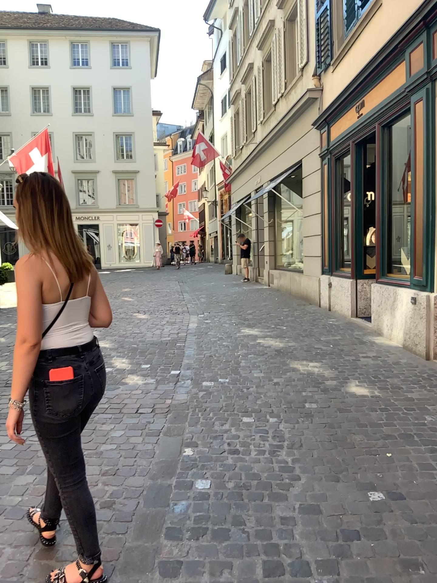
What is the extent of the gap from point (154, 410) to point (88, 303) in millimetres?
2104

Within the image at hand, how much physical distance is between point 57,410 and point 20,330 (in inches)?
12.1

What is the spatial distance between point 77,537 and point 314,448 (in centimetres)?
165

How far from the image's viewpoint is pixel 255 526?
2.24 m

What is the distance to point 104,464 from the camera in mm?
2869

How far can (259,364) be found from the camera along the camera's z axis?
498 cm

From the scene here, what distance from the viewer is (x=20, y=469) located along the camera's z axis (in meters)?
2.81

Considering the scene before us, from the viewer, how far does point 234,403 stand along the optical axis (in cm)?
389

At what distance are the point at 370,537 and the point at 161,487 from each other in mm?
1077

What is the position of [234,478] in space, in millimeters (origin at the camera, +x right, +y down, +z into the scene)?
(83, 1039, 2682)

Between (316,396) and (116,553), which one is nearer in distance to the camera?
(116,553)

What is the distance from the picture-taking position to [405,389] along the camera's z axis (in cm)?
406

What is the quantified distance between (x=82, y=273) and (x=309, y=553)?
4.89ft

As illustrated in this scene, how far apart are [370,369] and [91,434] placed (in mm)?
2727

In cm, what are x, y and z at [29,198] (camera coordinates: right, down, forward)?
(-66, -32, 168)

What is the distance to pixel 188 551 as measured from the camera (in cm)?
208

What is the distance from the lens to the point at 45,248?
1705mm

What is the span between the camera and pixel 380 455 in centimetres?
290

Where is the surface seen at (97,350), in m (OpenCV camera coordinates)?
(-0.48, 0.24, 1.91)
